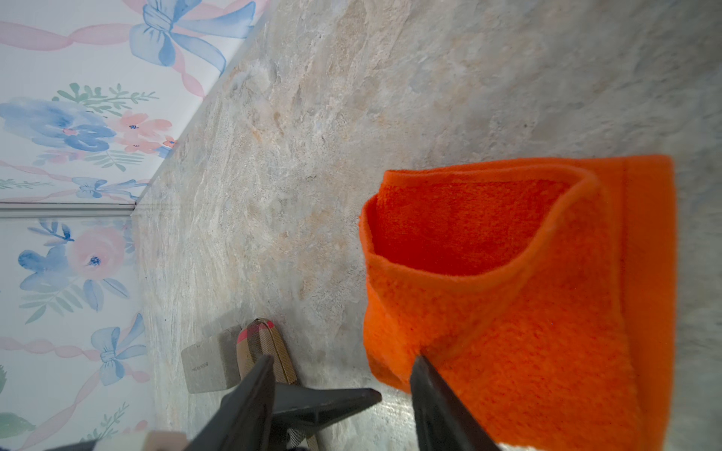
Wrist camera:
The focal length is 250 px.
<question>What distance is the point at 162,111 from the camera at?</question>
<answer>About 44.6 cm</answer>
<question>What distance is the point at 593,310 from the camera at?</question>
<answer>About 10.5 cm</answer>
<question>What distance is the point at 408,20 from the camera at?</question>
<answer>About 18.0 cm</answer>
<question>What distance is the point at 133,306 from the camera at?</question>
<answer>About 75.9 cm</answer>
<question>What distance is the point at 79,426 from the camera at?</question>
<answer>About 62.7 cm</answer>
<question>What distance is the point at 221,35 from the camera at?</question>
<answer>About 33.9 cm</answer>
